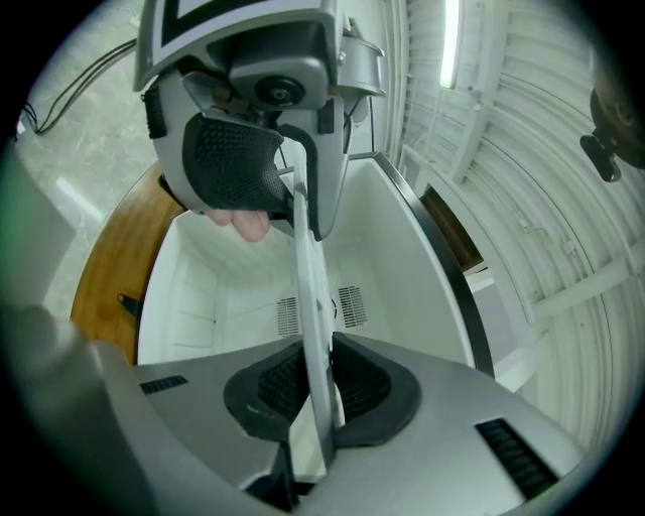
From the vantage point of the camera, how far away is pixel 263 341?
30.0cm

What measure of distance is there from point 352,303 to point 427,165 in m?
2.37

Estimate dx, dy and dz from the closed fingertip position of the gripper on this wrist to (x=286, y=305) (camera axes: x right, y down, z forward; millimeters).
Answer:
(-81, 61, 228)

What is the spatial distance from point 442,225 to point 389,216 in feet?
7.14

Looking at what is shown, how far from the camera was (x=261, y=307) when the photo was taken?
34.1 cm

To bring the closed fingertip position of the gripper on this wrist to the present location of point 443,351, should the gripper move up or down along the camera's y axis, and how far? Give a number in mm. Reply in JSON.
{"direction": "down", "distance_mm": 41}

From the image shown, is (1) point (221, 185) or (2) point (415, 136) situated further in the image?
(2) point (415, 136)

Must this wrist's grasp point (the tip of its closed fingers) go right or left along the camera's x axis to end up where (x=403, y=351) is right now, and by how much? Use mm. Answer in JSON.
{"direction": "right", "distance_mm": 49}

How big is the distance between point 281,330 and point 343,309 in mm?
141

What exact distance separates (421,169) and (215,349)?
8.974ft

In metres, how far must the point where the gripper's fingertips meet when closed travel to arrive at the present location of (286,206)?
0.10

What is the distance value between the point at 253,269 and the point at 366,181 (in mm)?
349

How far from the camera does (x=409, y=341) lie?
0.19m

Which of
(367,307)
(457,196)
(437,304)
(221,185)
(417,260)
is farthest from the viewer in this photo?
(457,196)

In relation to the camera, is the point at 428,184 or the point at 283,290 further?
the point at 428,184

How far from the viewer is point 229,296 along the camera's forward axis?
364mm

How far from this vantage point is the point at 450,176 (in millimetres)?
1418

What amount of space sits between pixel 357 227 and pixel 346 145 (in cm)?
26.0

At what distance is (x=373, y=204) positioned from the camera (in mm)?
259

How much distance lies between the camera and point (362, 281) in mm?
335

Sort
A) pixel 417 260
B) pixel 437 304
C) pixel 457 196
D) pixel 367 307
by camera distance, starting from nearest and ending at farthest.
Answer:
pixel 437 304 → pixel 417 260 → pixel 367 307 → pixel 457 196

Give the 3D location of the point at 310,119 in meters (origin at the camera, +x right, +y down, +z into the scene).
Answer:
(-0.008, -0.082, 0.073)

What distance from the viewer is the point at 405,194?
0.581ft

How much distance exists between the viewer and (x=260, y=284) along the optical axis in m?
0.37

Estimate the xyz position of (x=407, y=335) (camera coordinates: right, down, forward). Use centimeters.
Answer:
(12.5, 11.9, 19.9)

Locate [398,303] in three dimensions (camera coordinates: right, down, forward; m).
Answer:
(0.118, 0.076, 0.225)

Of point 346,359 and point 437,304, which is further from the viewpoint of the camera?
point 437,304
